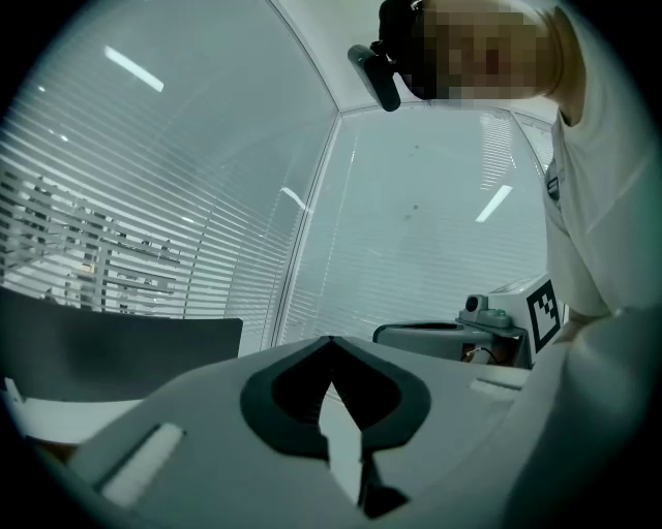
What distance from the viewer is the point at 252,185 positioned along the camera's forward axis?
439 millimetres

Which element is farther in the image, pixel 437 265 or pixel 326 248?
pixel 326 248

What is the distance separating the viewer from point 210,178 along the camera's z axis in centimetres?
32.4

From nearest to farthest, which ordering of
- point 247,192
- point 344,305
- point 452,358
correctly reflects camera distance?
1. point 452,358
2. point 247,192
3. point 344,305

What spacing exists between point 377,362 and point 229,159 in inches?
21.35

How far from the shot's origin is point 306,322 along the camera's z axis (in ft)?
2.058

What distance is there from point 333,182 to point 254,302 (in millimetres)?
620

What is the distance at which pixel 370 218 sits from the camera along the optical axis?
0.594m

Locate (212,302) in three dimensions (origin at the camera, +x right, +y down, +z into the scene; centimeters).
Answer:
(-34.9, 11.9, 38.9)

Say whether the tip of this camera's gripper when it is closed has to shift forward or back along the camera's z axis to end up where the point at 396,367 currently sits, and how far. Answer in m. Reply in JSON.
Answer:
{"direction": "back", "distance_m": 0.051}

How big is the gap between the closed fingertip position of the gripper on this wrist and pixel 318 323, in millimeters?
540

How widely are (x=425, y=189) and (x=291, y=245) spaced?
23.11 inches

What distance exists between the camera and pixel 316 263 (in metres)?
0.654

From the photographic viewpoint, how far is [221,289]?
0.413m

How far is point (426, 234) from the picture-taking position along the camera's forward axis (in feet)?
1.659

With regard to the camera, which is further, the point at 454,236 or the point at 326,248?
the point at 326,248

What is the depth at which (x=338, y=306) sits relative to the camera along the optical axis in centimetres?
58.9

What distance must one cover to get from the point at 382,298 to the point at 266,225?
48.3 cm

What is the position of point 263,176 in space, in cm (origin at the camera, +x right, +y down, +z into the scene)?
(-22.8, -28.9, 46.3)

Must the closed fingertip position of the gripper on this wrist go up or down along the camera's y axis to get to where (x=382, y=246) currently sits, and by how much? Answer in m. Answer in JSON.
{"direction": "up", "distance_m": 0.111}

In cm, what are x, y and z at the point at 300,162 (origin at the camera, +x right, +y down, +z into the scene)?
(-13.0, -42.1, 59.0)

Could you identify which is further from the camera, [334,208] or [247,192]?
[334,208]

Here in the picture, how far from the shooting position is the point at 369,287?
55.7 cm

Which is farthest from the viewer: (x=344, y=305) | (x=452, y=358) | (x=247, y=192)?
(x=344, y=305)

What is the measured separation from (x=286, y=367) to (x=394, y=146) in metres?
0.855

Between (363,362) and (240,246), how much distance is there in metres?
0.495

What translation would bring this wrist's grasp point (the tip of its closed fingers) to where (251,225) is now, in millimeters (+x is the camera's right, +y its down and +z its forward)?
(-266, -172, 360)
